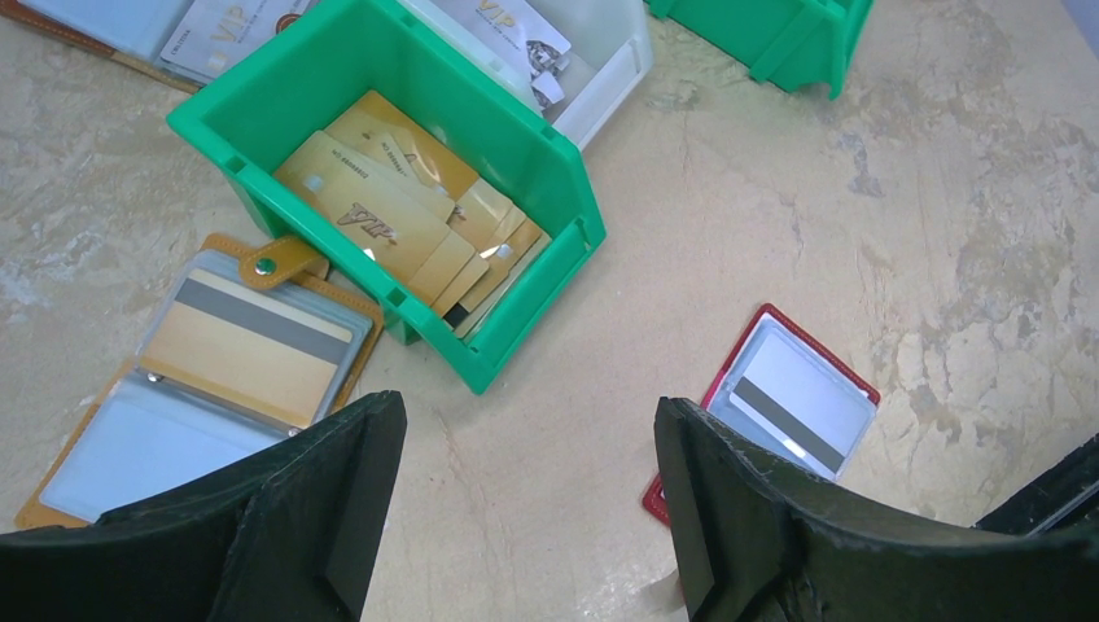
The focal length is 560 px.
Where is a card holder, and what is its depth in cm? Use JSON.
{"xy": [241, 369], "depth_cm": 27.5}
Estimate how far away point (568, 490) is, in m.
0.32
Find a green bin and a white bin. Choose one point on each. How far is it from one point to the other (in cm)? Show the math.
Green bin: at (357, 48), depth ≈ 29.6 cm
White bin: at (604, 29), depth ≈ 35.9 cm
Gap across the image ≈ 14.4 cm
Depth gap = 35.9 − 29.6 = 6.3 cm
Total distance = √(gap across the image² + depth gap²) = √(14.4² + 6.3²) = 15.7 cm
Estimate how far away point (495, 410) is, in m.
0.32
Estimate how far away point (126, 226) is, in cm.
29.1
